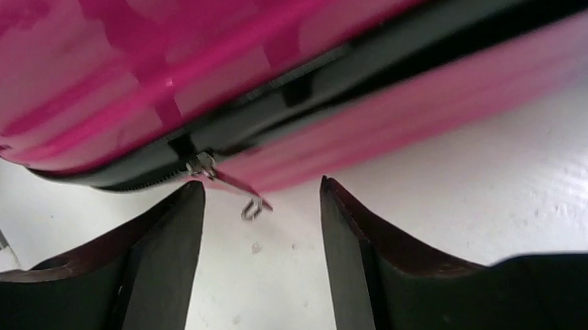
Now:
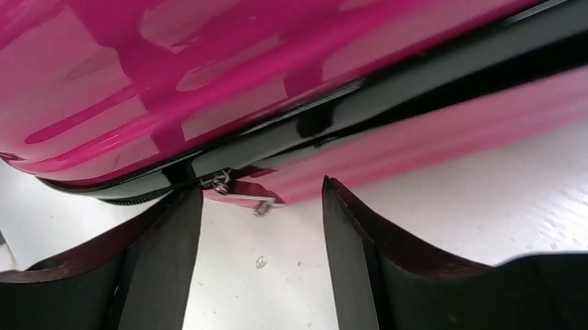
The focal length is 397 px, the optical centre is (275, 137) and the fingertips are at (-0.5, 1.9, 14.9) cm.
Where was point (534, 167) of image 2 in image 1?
[517, 139]
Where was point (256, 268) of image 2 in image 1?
[252, 253]
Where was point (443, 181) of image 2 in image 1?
[429, 158]
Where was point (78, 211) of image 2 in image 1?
[77, 208]
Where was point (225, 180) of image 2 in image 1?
[212, 163]
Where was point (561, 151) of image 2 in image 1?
[542, 122]
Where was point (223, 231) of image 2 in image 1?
[219, 220]
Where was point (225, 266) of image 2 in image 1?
[222, 253]
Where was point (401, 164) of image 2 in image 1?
[386, 142]
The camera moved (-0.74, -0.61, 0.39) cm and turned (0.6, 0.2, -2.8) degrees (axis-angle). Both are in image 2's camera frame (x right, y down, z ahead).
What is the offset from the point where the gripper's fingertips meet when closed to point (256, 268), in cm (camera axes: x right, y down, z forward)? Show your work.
Match in image 1: (252, 253)
Lens distortion: small
With the camera's turn undone = (252, 253) rotated by (-0.6, -0.2, 2.8) degrees = (245, 256)
Disparity in y = 256 - 268 = -12 px
Pixels from centre = 256 - 137 = 119 px
Depth = (focal length · move down - pixels from centre · move ahead) / disparity = (397 · (-0.61) - 119 · 0.39) / (-12) = (-242.17 - 46.41) / (-12) = -288.58 / (-12) = 24.0 cm
Right of the camera = (x - centre x) · depth / focal length = (256 - 275) · 24.0 / 397 = -1.1 cm
Down from the camera = (y - centre y) · depth / focal length = (268 - 137) · 24.0 / 397 = 7.9 cm
From the fingertips = (right, down, depth) - fingertips = (-1.1, 7.9, 24.0) - (-0.5, 1.9, 14.9) = (-0.6, 6.0, 9.1) cm
Would the fingertips close on that exact spot? no
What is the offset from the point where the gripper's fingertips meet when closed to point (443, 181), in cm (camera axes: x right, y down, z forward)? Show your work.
Match in image 1: (429, 158)
Lens distortion: small
With the camera's turn undone = (429, 158) rotated by (-0.6, -0.2, 2.8) degrees = (426, 170)
Disparity in x = 426 - 443 = -17 px
Pixels from centre = 426 - 275 = 151 px
Depth = (focal length · move right - pixels from centre · move ahead) / disparity = (397 · (-0.74) - 151 · 0.39) / (-17) = (-293.78 - 58.89) / (-17) = -352.67 / (-17) = 20.7 cm
Right of the camera = (x - centre x) · depth / focal length = (443 - 275) · 20.7 / 397 = 8.8 cm
Down from the camera = (y - centre y) · depth / focal length = (181 - 137) · 20.7 / 397 = 2.3 cm
From the fingertips = (right, down, depth) - fingertips = (8.8, 2.3, 20.7) - (-0.5, 1.9, 14.9) = (9.3, 0.4, 5.8) cm
Would the fingertips close on that exact spot? no
